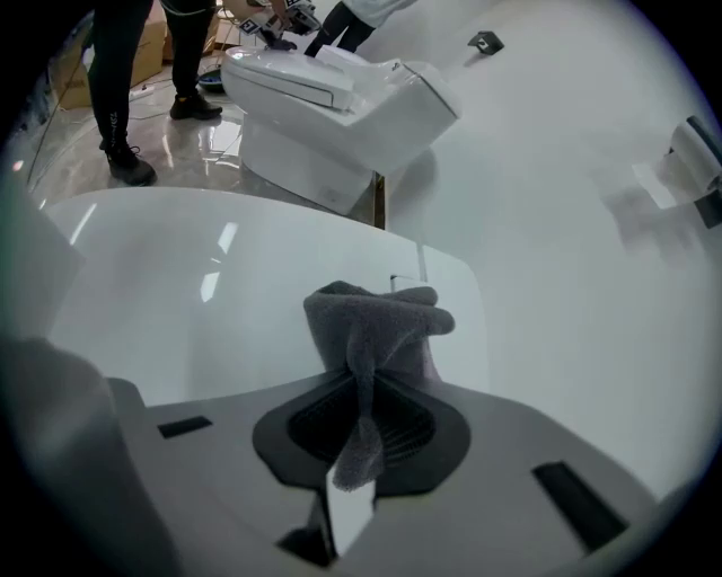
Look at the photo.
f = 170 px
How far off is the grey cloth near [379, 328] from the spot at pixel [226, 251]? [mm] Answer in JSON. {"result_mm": 111}
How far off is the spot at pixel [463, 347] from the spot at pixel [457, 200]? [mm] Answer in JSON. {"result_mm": 485}
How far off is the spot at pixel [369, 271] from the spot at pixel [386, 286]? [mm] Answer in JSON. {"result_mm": 21}
